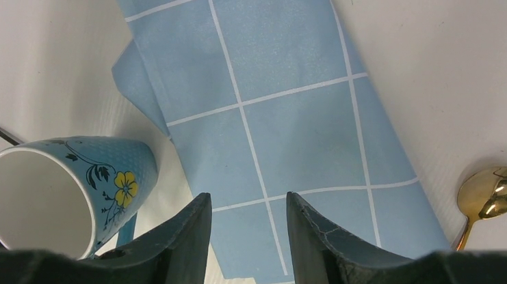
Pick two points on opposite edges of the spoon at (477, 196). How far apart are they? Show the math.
Physical size: about 3.2 cm
Opposite edges: (465, 181), (493, 216)
Size in pixels = sqrt((493 - 465)^2 + (216 - 181)^2) = 45 px
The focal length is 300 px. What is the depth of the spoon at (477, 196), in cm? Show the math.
Distance = focal length * physical size / size in pixels = 300 * 3.2 / 45 = 21.3 cm
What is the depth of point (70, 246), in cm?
21.0
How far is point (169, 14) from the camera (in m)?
0.213
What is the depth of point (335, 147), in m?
0.230
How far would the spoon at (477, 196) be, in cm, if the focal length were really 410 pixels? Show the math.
Distance = focal length * physical size / size in pixels = 410 * 3.2 / 45 = 29.2 cm
